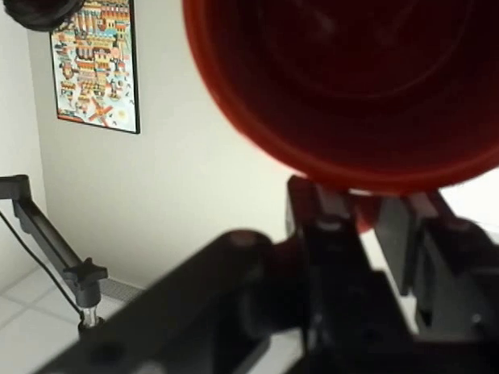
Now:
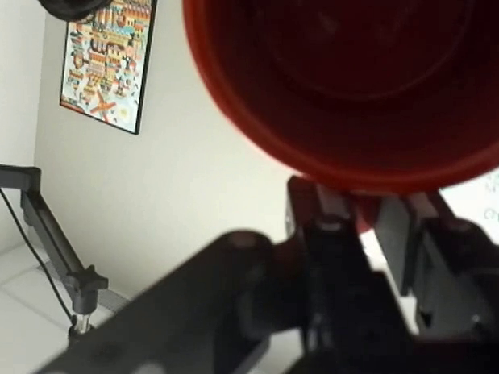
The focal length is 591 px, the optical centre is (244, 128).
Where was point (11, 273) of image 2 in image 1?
[41, 291]
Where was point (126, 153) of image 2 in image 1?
[130, 154]
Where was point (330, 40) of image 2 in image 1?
moved
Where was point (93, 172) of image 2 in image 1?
[103, 179]
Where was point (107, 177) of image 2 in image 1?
[117, 181]
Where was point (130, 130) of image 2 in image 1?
[132, 131]
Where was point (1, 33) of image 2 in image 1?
out of view
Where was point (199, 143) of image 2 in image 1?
[201, 131]
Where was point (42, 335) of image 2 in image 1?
hidden
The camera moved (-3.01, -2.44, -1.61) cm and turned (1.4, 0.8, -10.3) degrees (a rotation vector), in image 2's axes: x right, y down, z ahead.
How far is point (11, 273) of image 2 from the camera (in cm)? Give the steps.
In image 1: (41, 291)
Lens distortion: small
Without the rotation = (41, 291) rotated by (-1.4, -0.8, 10.3) degrees = (3, 267)
Shift in x = 3 - 11 = -8 px, too small to triangulate
Depth ~ 277.2 cm
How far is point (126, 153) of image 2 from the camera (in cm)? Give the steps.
In image 1: (130, 154)
Lens distortion: small
Without the rotation = (130, 154) rotated by (-1.4, -0.8, 10.3) degrees = (117, 147)
Shift in x = 117 - 126 = -9 px, too small to triangulate
Depth ~ 256.5 cm
